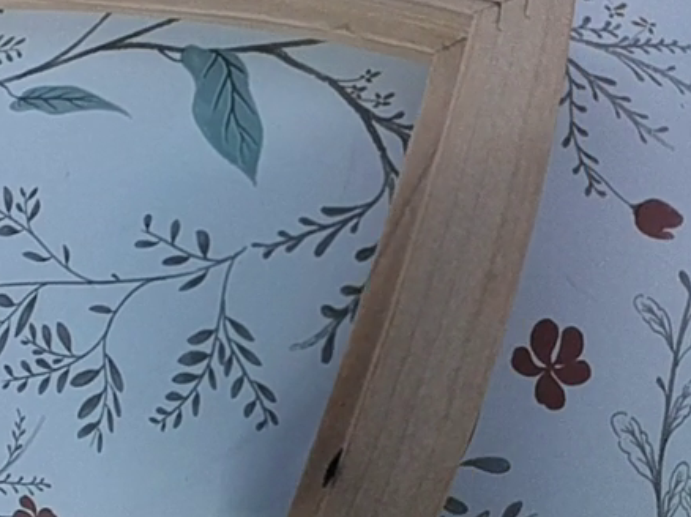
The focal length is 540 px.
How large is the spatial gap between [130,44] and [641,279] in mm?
134

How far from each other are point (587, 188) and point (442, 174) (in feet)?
0.127

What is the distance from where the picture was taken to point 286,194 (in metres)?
0.114

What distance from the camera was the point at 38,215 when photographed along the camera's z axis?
121 millimetres

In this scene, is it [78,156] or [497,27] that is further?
[78,156]

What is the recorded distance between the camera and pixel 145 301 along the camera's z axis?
0.371ft

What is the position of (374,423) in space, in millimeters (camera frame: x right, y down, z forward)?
(5, 26, 84)

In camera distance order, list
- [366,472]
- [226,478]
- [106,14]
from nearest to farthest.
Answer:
[366,472], [226,478], [106,14]

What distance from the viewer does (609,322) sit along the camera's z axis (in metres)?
0.102

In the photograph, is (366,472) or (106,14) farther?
(106,14)

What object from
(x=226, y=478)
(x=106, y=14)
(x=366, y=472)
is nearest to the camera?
(x=366, y=472)

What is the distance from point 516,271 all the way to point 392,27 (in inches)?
2.26

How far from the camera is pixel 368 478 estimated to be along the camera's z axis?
0.270ft

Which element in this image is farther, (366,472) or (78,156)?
(78,156)

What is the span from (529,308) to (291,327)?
0.049 meters

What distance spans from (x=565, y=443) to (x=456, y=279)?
0.146 ft

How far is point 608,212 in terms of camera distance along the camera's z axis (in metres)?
0.105

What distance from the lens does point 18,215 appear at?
0.399 ft

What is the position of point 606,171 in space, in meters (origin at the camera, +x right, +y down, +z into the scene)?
(0.057, -0.019, 0.107)

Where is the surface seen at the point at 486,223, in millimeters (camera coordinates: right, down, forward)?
(24, -6, 88)

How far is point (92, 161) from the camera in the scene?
0.121m

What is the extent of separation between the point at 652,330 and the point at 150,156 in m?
0.118

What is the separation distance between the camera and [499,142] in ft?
0.298
